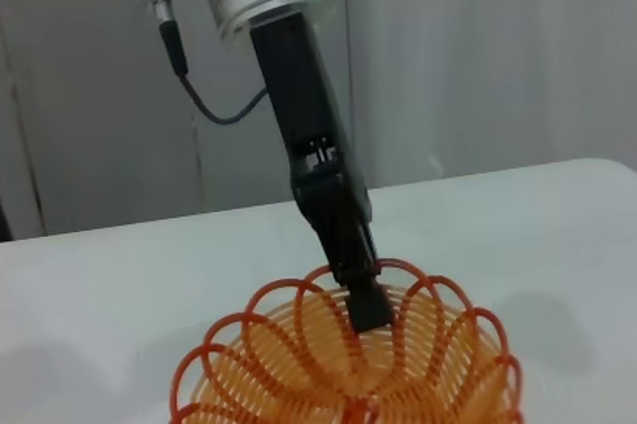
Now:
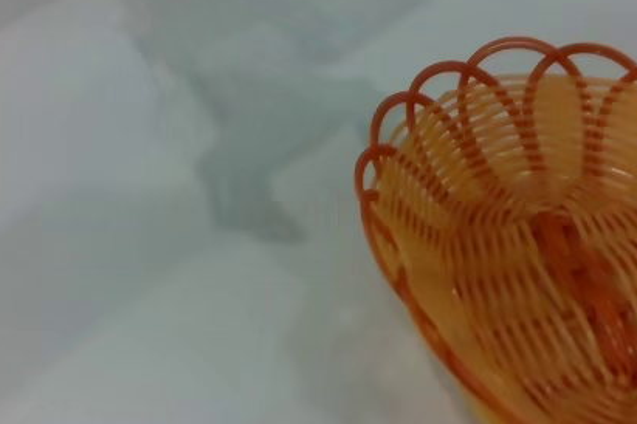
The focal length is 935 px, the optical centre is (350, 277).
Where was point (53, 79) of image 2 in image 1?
[143, 403]
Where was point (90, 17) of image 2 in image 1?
[180, 350]
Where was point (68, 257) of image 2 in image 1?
out of view
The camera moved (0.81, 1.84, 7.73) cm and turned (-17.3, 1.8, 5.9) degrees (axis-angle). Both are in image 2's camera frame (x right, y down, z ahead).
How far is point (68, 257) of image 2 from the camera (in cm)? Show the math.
Same point in image 1: out of view, so can't triangulate
Estimated depth ≈ 37.2 cm
